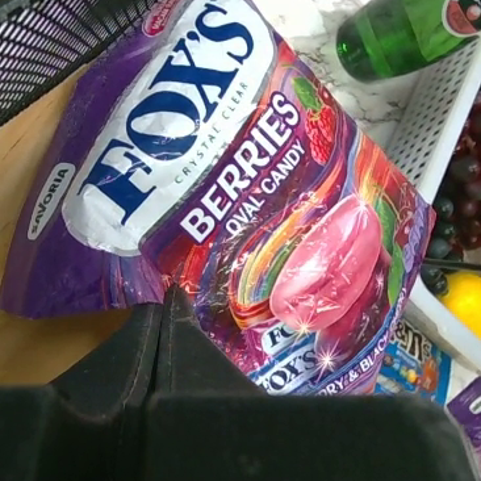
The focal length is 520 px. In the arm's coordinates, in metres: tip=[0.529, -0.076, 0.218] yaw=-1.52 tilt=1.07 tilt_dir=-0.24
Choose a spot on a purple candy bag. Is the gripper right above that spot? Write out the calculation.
Purple candy bag: at (205, 168)
Where the gripper would land: (40, 295)
Gap right in the image: about 0.005 m
Gap up in the image: about 0.035 m
Image right, in the arm's axes = (cos(yaw), sin(yaw)) = (cos(-1.52), sin(-1.52)) = (0.051, -0.999)
Image up, in the arm's axes = (-sin(yaw), cos(yaw)) = (0.999, 0.051)
Move = gap right * image right + gap up * image up = 0.005 * (0.051, -0.999) + 0.035 * (0.999, 0.051) = (0.035, -0.003) m
Goal = tip + move = (0.529, -0.076) + (0.035, -0.003) = (0.564, -0.079) m
Length of the move = sqrt(0.035^2 + (-0.003)^2) = 0.035 m
Lined up (within 0.02 m)? 0.035 >= 0.02, so no
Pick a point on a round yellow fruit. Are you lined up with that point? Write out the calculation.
Round yellow fruit: at (471, 300)
Where the gripper would land: (40, 295)
Gap right in the image: about 0.326 m
Gap up in the image: about -0.006 m
Image right, in the arm's axes = (cos(yaw), sin(yaw)) = (cos(-1.52), sin(-1.52)) = (0.051, -0.999)
Image up, in the arm's axes = (-sin(yaw), cos(yaw)) = (0.999, 0.051)
Move = gap right * image right + gap up * image up = 0.326 * (0.051, -0.999) + (-0.006) * (0.999, 0.051) = (0.011, -0.326) m
Goal = tip + move = (0.529, -0.076) + (0.011, -0.326) = (0.540, -0.402) m
Length of the move = sqrt(0.011^2 + (-0.326)^2) = 0.326 m
Lined up (within 0.02 m)? 0.326 >= 0.02, so no
